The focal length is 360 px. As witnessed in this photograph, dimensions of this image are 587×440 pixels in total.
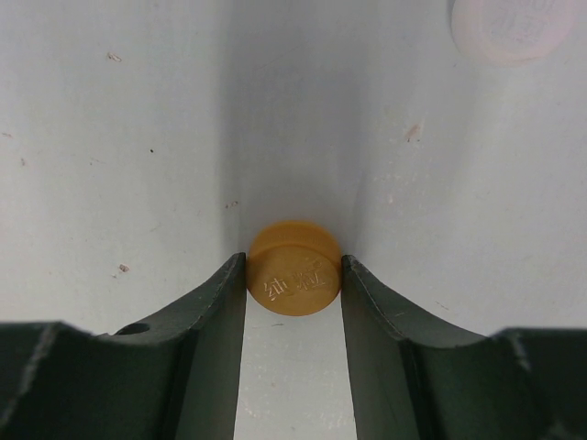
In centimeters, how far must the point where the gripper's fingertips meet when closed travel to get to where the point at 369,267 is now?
3.2

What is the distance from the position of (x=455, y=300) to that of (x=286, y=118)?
0.352 ft

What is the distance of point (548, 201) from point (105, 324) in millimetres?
203

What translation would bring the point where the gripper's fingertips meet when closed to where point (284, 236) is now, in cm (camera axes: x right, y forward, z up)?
(-0.4, -1.3, 1.1)

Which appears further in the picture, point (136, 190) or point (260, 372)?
point (260, 372)

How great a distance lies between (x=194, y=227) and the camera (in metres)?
0.149

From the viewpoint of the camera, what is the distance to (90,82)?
0.127m

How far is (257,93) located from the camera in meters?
0.126

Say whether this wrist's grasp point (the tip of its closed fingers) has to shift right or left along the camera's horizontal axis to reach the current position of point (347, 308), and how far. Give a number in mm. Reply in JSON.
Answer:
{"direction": "right", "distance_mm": 19}

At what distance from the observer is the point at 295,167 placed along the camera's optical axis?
0.449ft

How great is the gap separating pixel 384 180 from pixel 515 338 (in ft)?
0.348

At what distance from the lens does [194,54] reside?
12.2cm

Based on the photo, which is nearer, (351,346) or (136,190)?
(351,346)

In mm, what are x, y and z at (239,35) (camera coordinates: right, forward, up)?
(-19, 119, 62)

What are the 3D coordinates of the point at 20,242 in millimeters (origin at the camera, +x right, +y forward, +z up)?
(-122, 156, -9)

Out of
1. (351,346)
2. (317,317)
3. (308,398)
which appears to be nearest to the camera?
(351,346)

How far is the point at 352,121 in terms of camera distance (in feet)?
0.423

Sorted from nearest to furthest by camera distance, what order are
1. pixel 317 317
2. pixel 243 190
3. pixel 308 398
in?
pixel 243 190 < pixel 317 317 < pixel 308 398

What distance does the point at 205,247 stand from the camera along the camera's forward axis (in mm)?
153

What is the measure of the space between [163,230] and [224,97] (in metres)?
0.061

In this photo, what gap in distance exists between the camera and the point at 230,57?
12.2 centimetres

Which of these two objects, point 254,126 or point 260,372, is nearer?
point 254,126

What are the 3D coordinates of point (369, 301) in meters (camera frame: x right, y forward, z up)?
(0.019, 0.094, -0.021)

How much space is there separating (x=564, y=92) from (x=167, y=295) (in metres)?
0.176

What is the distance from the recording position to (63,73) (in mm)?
126

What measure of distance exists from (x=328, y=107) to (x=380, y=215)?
47 millimetres

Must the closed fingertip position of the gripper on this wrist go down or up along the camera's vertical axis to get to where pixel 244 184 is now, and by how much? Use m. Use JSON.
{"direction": "up", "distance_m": 0.032}
